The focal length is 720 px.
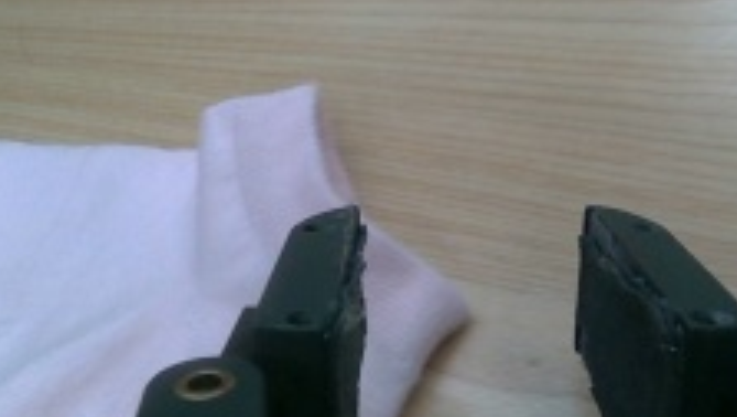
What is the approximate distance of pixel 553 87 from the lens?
0.159m

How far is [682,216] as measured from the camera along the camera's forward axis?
0.435ft

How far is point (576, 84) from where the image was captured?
158mm

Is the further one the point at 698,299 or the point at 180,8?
the point at 180,8

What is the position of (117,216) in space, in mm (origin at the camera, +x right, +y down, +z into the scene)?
(-58, 2, 173)

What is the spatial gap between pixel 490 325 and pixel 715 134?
61 mm

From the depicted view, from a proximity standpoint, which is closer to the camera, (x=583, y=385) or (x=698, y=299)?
(x=698, y=299)

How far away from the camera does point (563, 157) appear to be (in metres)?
0.148

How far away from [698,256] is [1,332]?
14.6cm

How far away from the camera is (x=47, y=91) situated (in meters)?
0.208

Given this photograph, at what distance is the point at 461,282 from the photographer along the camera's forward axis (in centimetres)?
13.8

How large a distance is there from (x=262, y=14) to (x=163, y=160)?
52mm

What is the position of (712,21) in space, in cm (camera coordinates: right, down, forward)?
(7.8, -4.2, 15.8)

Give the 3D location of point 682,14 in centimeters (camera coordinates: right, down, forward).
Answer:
(7.2, -4.4, 16.1)

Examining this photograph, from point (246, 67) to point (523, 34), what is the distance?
0.236ft

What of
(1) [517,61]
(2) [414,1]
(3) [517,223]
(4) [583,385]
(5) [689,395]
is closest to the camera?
(5) [689,395]

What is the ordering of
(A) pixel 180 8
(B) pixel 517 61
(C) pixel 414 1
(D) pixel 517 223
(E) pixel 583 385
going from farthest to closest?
(A) pixel 180 8 > (C) pixel 414 1 > (B) pixel 517 61 > (D) pixel 517 223 > (E) pixel 583 385

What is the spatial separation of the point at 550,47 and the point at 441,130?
0.033 m

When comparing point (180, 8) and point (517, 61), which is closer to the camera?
point (517, 61)

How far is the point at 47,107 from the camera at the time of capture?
0.667 ft

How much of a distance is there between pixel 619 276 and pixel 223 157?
0.333 feet

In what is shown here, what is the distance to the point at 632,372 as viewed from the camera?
0.079 m

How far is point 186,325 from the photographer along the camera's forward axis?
14.4 centimetres
